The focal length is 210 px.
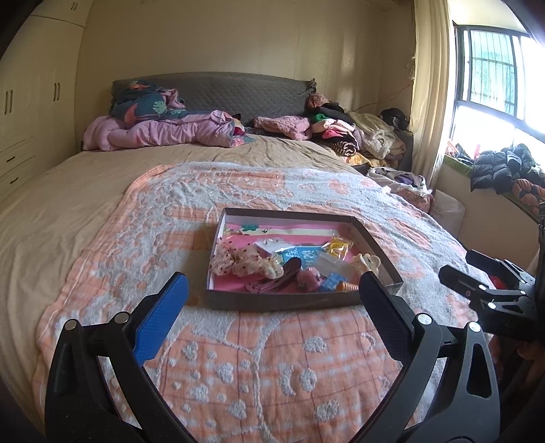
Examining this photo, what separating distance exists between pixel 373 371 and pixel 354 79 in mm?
2741

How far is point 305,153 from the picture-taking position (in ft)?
4.10

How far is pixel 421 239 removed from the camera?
47.3 centimetres

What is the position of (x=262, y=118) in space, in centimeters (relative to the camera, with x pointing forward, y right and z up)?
(178.4, -8.6, 91.0)

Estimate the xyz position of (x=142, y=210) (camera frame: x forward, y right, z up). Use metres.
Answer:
(0.450, -0.319, 0.016)

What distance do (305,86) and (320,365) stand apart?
228.8 cm

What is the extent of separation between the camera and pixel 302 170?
0.83m

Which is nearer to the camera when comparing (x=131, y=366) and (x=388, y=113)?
(x=131, y=366)

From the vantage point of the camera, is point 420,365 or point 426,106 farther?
point 426,106

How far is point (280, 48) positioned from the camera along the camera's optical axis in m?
1.73

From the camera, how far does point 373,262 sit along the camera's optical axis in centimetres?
32.3

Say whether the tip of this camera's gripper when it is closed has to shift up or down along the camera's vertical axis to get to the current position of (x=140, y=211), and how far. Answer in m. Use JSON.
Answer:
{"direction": "up", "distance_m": 0.048}

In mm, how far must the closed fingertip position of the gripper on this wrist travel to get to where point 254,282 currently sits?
176

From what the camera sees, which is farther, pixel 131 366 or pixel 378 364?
pixel 378 364

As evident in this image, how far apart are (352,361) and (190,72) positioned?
2.40 meters

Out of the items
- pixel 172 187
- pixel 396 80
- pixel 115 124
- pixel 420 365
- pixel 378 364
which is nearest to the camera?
pixel 420 365

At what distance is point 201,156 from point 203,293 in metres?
0.84

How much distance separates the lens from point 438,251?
1.369ft

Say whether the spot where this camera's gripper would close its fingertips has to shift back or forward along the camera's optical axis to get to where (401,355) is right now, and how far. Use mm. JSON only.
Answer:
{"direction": "back", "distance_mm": 76}

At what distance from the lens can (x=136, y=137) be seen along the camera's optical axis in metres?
1.06

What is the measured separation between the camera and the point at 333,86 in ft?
6.67

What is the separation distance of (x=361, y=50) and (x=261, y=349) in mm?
2945

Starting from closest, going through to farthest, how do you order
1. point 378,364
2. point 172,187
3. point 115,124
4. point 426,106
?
point 378,364
point 172,187
point 115,124
point 426,106

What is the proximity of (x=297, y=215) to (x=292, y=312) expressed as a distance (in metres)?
0.23

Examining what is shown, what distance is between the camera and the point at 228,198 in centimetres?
55.6

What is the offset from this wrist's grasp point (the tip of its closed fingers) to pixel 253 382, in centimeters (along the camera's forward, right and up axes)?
(4.2, -2.0, -14.2)

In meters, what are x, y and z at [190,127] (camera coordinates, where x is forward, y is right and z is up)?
(1.160, -0.510, 0.559)
